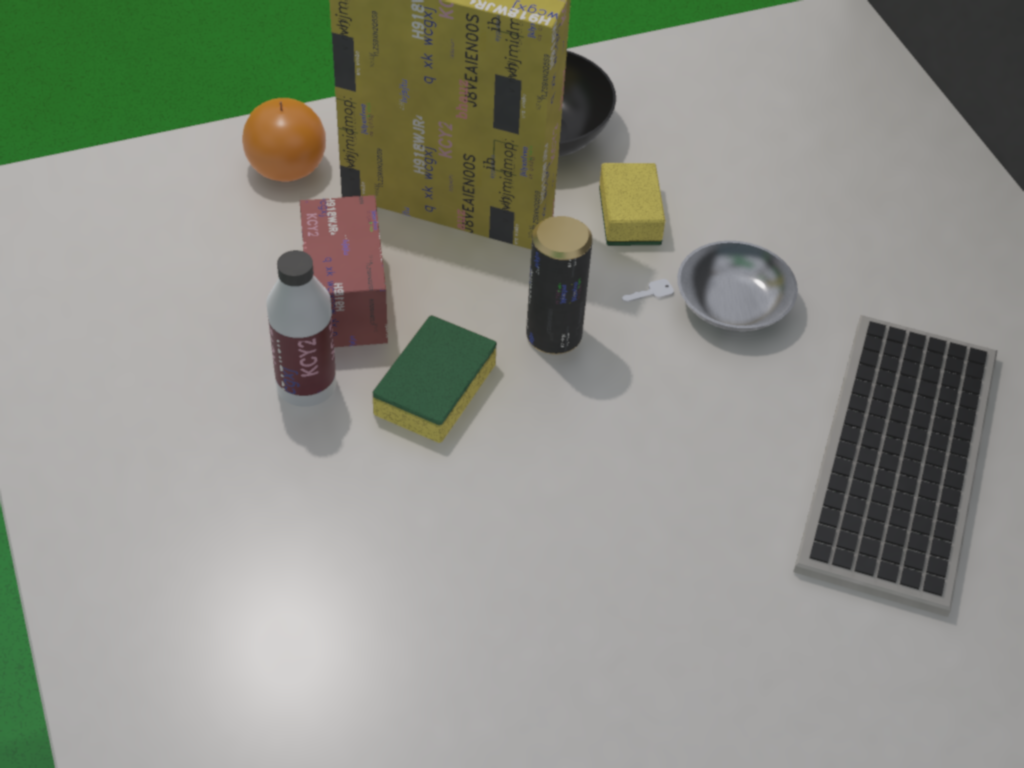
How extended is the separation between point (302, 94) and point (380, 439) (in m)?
1.874

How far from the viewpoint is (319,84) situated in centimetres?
318.2

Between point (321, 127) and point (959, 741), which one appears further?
point (321, 127)

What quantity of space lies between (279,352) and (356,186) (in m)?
0.268

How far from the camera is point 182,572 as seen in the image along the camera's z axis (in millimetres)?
1320

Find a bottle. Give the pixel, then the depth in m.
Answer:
(301, 332), 1.362 m

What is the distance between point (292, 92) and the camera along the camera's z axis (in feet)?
10.378

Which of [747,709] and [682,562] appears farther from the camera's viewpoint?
[682,562]

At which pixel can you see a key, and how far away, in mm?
[653,290], 1541 mm

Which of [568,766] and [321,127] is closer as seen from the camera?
[568,766]

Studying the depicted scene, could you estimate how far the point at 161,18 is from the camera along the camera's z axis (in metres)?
3.297

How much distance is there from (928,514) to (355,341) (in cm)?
53.4

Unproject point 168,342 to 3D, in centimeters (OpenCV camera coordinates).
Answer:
(-31.7, -3.8, 148.0)

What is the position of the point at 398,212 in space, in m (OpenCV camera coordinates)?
(-0.113, -0.171, 1.600)

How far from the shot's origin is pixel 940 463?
1402mm

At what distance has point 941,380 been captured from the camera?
146.7 centimetres

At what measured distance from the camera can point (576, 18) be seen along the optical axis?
131.86 inches

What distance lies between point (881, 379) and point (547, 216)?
0.360 metres

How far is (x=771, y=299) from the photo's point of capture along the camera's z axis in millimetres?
1535
